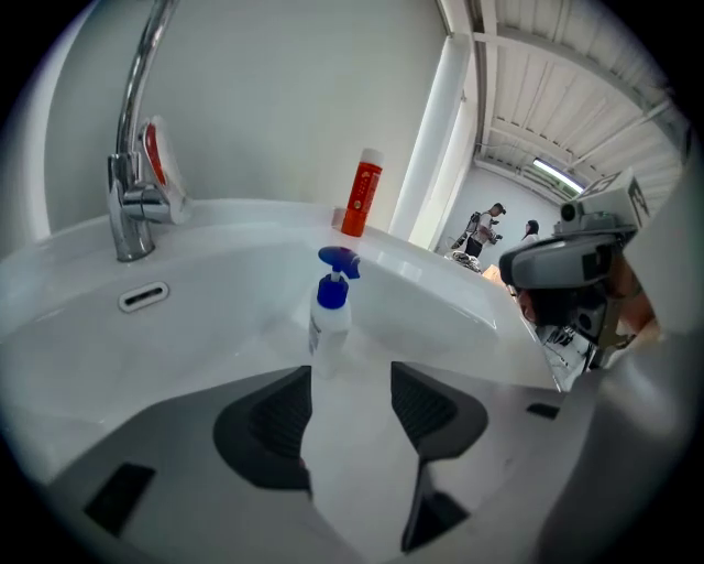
Q: How much depth separates the surface at (361, 419) from the surface at (481, 195)? Report lengths in centimetres.
A: roughly 265.8cm
Q: Are the camera and the surface at (409, 331) separated by more than 50cm? Reply YES or NO.
A: NO
Q: The surface at (290, 306) and the surface at (400, 381): which of them is farther from the lens?
A: the surface at (290, 306)
Q: Could you work out the distance between the surface at (326, 422) and the surface at (481, 195)? Report lengths in centimetres.
A: roughly 443.0cm
